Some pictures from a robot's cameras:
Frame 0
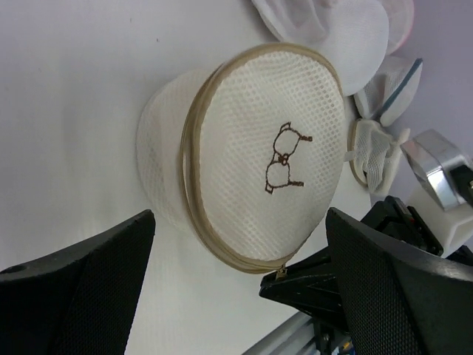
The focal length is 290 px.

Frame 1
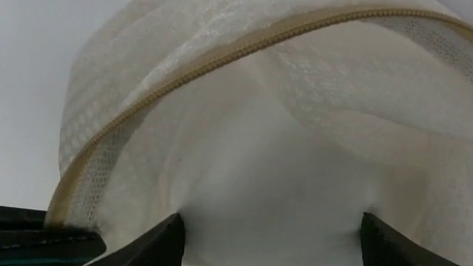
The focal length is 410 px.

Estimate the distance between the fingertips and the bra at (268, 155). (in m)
0.032 m

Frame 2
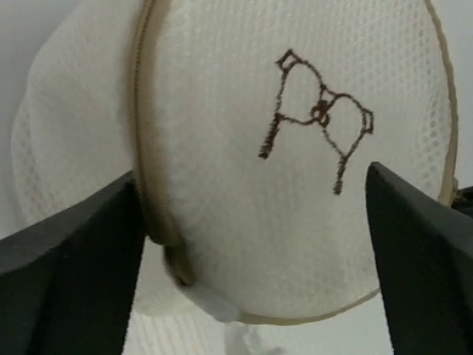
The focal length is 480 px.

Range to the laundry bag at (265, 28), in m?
0.152 m

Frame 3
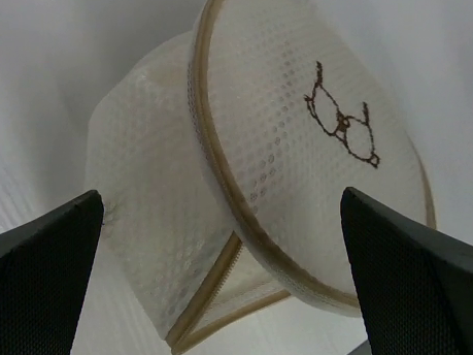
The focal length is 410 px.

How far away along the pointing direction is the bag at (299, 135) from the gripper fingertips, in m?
0.029 m

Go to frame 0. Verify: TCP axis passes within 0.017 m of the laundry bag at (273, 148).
no

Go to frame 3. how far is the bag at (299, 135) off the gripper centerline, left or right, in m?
0.033 m right

